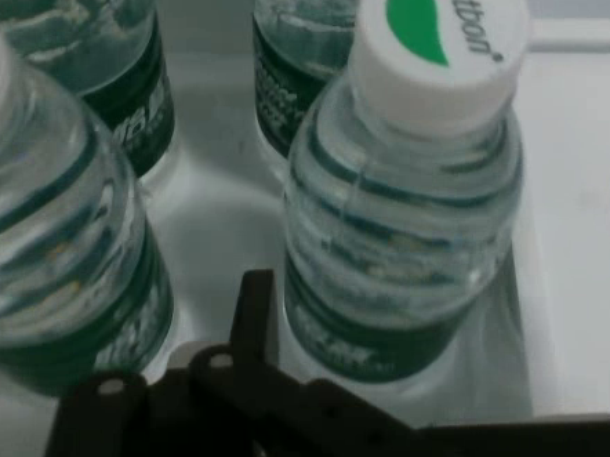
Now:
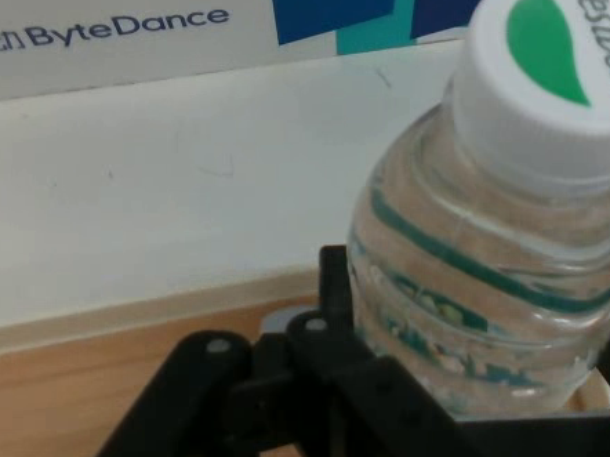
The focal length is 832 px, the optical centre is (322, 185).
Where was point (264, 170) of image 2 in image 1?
out of view
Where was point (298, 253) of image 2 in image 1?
out of view
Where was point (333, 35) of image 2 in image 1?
out of view
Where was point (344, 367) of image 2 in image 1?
on the gripper
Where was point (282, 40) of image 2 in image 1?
out of view
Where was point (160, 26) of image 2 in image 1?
out of view
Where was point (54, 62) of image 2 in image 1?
out of view
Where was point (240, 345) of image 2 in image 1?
on the gripper
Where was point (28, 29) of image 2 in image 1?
out of view
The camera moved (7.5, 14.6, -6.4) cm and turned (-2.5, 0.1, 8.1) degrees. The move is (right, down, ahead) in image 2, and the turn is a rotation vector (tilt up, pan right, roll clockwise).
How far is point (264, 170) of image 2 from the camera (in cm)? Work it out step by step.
Same point in image 1: out of view, so can't triangulate
Estimated depth ≈ 31.6 cm
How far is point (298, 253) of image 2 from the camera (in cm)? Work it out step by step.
Same point in image 1: out of view, so can't triangulate
Estimated depth ≈ 30.0 cm
